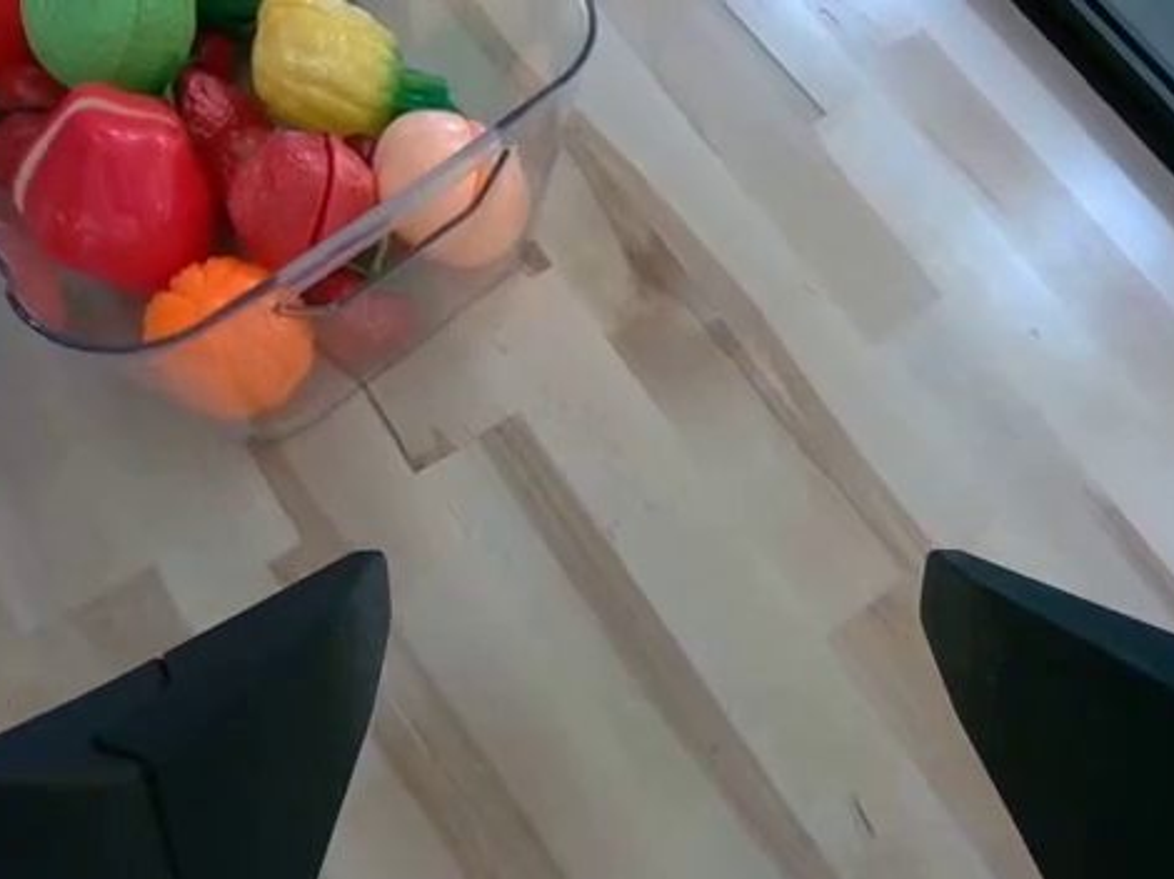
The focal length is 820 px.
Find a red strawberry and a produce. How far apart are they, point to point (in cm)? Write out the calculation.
Red strawberry: pixel (11, 136), depth ≈ 27.0 cm
Produce: pixel (338, 86), depth ≈ 28.5 cm
Gap in the image plane ≈ 10.8 cm
Depth gap = 28.5 - 27.0 = 1.5 cm
Total distance = sqrt(gap in the image plane^2 + depth gap^2) = sqrt(10.8^2 + 1.5^2) = 10.9 cm
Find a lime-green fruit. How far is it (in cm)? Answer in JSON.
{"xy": [116, 41], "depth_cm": 26.4}
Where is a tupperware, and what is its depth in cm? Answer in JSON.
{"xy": [503, 46], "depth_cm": 34.9}
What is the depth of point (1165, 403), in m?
0.33
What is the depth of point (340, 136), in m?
0.29
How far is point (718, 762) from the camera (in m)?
0.27
